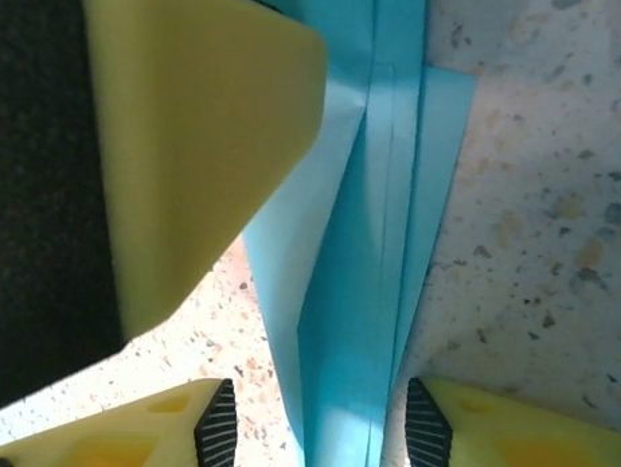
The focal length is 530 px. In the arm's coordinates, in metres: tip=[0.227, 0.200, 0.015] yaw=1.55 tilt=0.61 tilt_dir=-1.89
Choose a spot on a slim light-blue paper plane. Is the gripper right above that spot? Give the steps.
Slim light-blue paper plane: pixel (351, 284)
Going straight down, the gripper lands at: (343, 382)
Gap right in the picture ≈ 0.002 m
Gap up in the picture ≈ 0.021 m
Picture right, in the arm's axes = (cos(yaw), sin(yaw)) = (cos(1.55), sin(1.55)) = (0.021, 1.000)
Picture up, in the arm's axes = (-sin(yaw), cos(yaw)) = (-1.000, 0.021)
Move = gap right × picture right + gap up × picture up = 0.002 × (0.021, 1.000) + 0.021 × (-1.000, 0.021) = (-0.021, 0.002) m
Target = tip + move = (0.227, 0.200) + (-0.021, 0.002) = (0.206, 0.202) m
Length of the move = √((-0.021)² + 0.002²) = 0.021 m
Lined up (within 0.02 m)? 0.021 ≥ 0.02, so no
